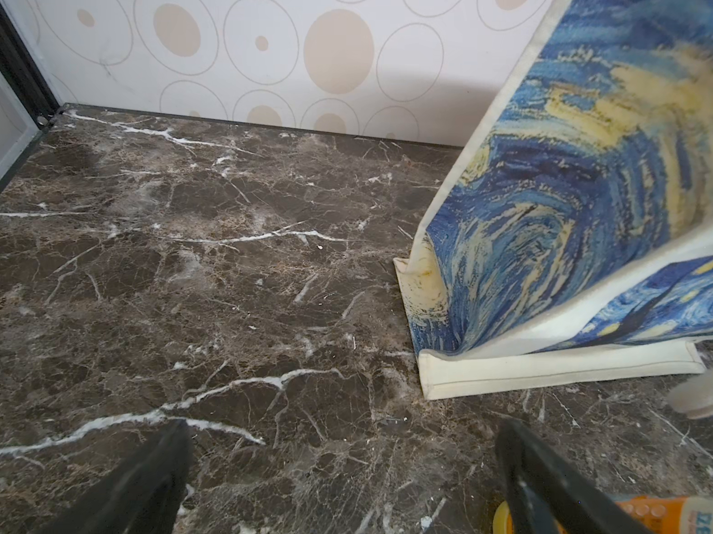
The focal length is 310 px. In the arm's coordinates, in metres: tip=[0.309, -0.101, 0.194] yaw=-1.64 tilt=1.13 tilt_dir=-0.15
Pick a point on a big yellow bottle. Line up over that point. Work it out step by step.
Big yellow bottle: at (684, 516)
Going straight down, the gripper lands at: (305, 483)
Gap right in the image ≈ 0.158 m
Gap up in the image ≈ -0.020 m
Image right, in the arm's axes = (cos(yaw), sin(yaw)) = (cos(-1.64), sin(-1.64)) = (-0.069, -0.998)
Image up, in the arm's axes = (-sin(yaw), cos(yaw)) = (0.998, -0.069)
Move = gap right × image right + gap up × image up = 0.158 × (-0.069, -0.998) + (-0.020) × (0.998, -0.069) = (-0.031, -0.156) m
New position = tip + move = (0.309, -0.101) + (-0.031, -0.156) = (0.278, -0.257) m
Length of the move = √((-0.031)² + (-0.156)²) = 0.159 m
Lined up before moving (within 0.02 m)? 0.159 ≥ 0.02, so no
